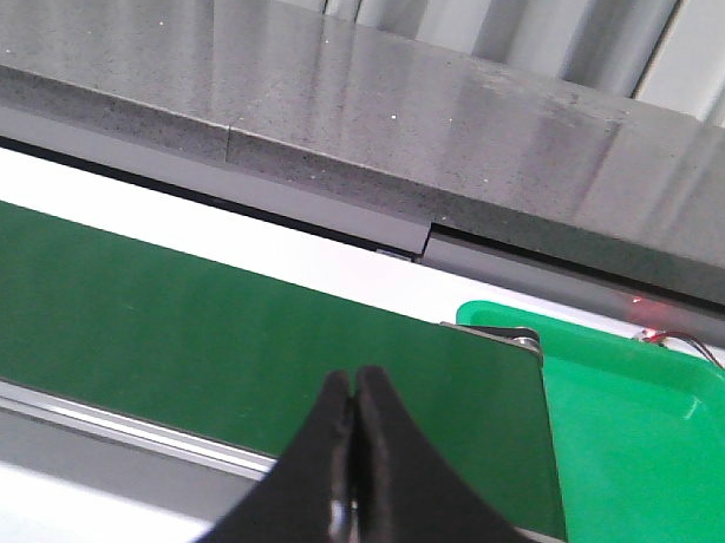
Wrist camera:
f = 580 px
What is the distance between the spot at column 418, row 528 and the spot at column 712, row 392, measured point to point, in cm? 56.4
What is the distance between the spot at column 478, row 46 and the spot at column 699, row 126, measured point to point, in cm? 40.6
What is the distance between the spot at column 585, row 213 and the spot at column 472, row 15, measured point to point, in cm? 56.6
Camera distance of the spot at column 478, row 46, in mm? 1034
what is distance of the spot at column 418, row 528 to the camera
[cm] 6.4
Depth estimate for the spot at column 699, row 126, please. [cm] 101.8
